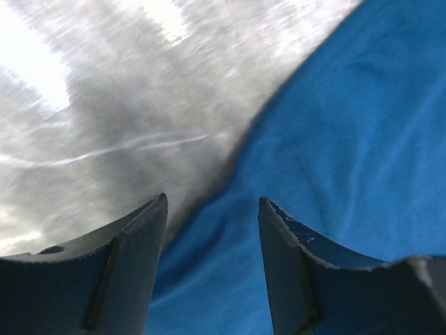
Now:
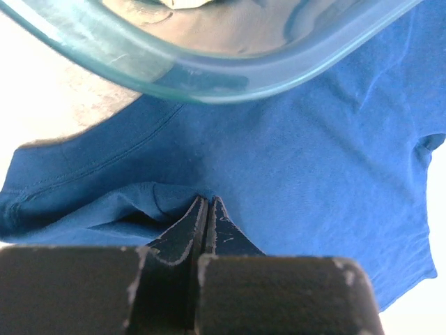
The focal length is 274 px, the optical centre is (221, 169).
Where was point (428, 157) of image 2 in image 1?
out of view
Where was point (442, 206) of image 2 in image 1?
out of view
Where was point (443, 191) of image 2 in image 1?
out of view
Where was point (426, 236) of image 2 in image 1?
out of view
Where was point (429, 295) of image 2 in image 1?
out of view
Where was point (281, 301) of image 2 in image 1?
on the gripper
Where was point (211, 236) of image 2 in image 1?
on the gripper
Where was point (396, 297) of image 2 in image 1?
out of view
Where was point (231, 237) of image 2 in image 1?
on the gripper
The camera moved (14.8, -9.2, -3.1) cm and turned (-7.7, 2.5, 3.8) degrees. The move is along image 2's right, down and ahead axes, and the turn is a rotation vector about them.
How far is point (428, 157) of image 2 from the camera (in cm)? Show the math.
Same point in image 1: out of view, so can't triangulate
Depth by eye ≈ 30.6 cm
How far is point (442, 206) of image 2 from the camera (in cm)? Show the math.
Same point in image 1: out of view, so can't triangulate
Depth by eye ≈ 40.0 cm
